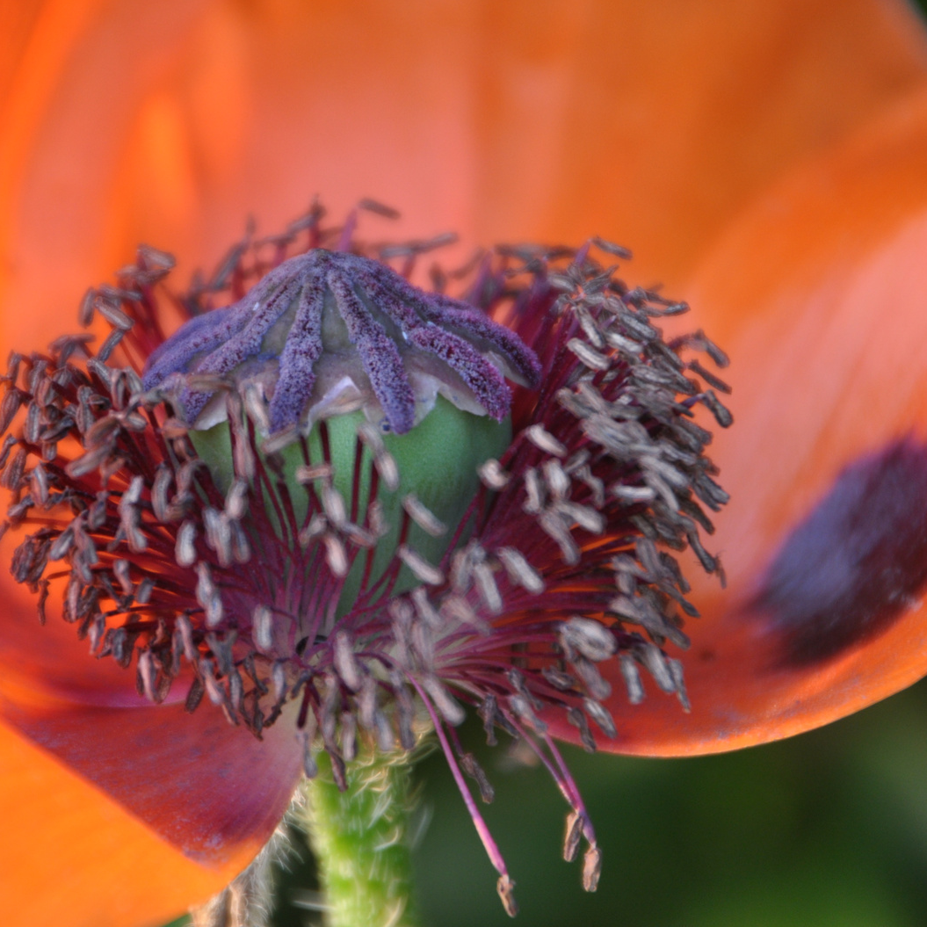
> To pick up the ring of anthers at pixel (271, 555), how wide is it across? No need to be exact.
0.04 m
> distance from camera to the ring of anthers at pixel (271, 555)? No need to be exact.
0.13 m
